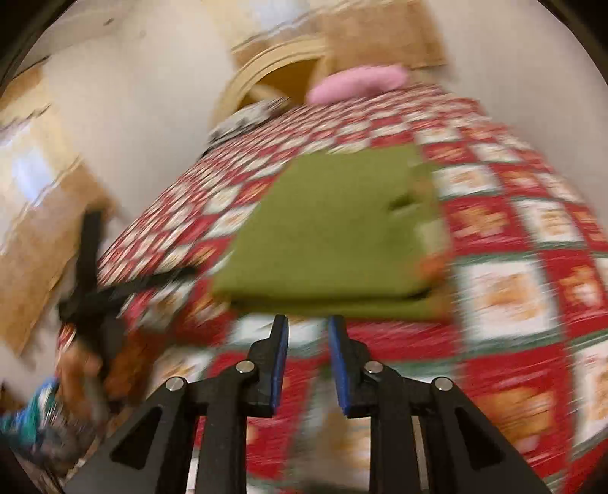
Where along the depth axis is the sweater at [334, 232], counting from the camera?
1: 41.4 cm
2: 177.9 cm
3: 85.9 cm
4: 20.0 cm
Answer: 4
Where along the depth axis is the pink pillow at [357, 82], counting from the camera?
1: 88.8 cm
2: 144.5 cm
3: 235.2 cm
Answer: 1
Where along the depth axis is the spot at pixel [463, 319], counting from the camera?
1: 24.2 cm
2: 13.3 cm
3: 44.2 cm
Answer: 2
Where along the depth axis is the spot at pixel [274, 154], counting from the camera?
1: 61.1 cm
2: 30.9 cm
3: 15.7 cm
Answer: 1
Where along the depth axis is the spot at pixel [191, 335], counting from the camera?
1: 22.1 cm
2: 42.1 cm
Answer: 1
